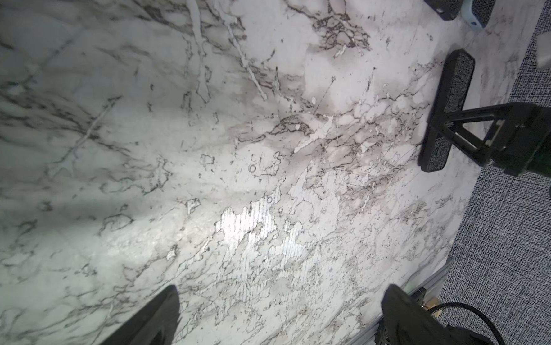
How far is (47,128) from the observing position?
0.301ft

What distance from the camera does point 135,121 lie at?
10.8 centimetres

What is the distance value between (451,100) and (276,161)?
272mm

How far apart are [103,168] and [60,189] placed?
0.061ft

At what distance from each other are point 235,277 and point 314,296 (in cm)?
12.2

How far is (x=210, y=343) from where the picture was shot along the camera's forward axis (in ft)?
0.568

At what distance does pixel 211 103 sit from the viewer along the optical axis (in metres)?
0.125

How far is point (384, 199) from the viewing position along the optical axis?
276 millimetres

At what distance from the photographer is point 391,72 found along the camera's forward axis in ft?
0.700

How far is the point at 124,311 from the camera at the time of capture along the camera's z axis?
0.128 metres

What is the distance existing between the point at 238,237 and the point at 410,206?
11.76 inches

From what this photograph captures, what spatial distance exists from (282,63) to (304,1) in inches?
1.57

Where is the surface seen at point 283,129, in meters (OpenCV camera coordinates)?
(0.007, -0.030, 0.158)

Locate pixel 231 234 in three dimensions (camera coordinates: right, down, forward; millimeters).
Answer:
(-33, 44, 157)

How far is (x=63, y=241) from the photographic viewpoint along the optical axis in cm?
10.4

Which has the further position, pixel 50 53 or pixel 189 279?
pixel 189 279

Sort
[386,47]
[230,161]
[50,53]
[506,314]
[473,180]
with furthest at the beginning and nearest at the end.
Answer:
1. [506,314]
2. [473,180]
3. [386,47]
4. [230,161]
5. [50,53]

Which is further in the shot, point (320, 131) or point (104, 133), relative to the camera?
point (320, 131)

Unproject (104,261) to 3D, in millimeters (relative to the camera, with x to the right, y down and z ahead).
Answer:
(-94, 46, 115)

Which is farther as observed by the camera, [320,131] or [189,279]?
[320,131]

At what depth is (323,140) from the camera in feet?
0.606

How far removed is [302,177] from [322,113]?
54 millimetres

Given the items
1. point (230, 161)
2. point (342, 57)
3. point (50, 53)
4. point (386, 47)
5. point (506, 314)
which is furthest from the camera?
point (506, 314)
